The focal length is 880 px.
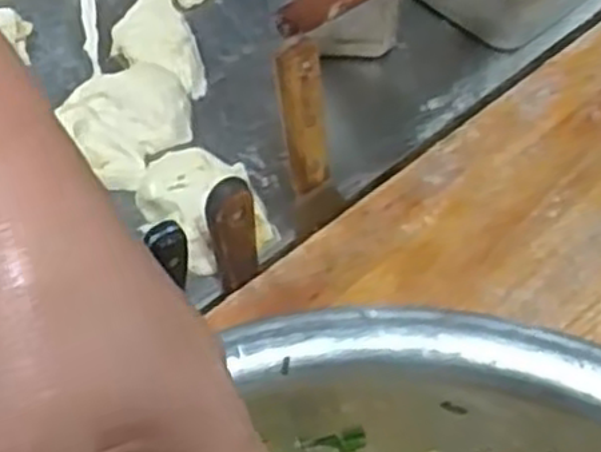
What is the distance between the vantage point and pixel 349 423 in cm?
46.2

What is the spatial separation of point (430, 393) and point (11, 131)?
288 millimetres

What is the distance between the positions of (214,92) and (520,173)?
0.805 feet

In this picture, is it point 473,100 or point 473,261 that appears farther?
point 473,100

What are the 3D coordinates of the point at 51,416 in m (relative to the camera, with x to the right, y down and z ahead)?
(-0.057, 0.043, 0.197)

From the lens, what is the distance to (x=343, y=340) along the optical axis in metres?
0.42

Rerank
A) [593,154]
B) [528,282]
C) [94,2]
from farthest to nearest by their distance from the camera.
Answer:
[94,2], [593,154], [528,282]

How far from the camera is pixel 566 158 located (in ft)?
2.21

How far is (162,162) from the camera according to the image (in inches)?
26.16

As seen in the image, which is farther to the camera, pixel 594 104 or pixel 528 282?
pixel 594 104

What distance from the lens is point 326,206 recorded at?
25.94 inches

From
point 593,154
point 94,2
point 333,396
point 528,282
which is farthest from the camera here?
point 94,2

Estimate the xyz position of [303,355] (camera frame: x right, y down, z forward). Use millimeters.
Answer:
(1, 60, 414)

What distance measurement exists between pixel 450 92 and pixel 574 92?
3.68 inches

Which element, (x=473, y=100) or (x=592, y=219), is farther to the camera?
(x=473, y=100)

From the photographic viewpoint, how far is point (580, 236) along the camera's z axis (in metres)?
0.64

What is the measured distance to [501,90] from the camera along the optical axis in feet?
2.36

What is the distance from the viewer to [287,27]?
0.58m

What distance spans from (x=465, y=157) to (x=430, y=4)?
0.562 ft

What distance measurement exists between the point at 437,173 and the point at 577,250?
0.359 feet

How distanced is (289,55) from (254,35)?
0.21 m

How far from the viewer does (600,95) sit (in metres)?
0.71

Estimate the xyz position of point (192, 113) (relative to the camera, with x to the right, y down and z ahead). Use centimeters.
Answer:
(-8.7, -9.2, 70.5)
